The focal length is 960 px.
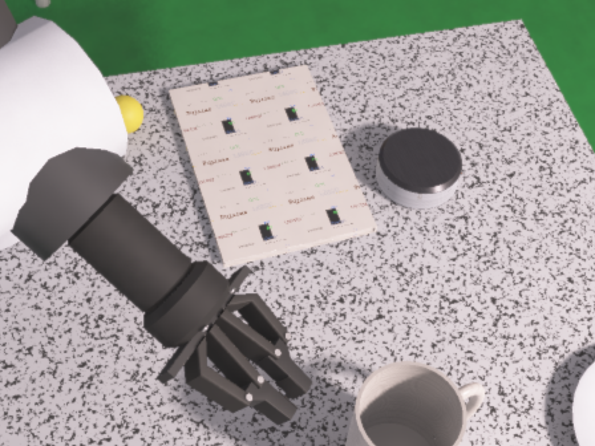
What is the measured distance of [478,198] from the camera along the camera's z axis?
975 mm

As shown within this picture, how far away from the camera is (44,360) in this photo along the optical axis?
33.38 inches

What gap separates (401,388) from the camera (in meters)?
0.77

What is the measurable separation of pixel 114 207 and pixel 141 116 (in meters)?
0.42

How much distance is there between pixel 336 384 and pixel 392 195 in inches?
8.26

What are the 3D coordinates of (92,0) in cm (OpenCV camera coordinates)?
(-43.5, -47.2, 205.6)

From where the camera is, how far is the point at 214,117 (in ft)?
3.30

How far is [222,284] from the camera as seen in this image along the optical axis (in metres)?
0.59

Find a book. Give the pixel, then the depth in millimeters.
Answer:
(268, 165), 973 millimeters

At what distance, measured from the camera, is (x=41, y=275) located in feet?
2.94

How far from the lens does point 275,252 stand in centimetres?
92.2

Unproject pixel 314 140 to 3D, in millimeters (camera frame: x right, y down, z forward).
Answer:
(17, -86, 995)

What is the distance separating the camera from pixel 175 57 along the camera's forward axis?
6.474ft

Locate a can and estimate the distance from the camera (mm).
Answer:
(419, 167), 949 mm

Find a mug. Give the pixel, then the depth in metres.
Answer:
[407,430], 0.822 metres
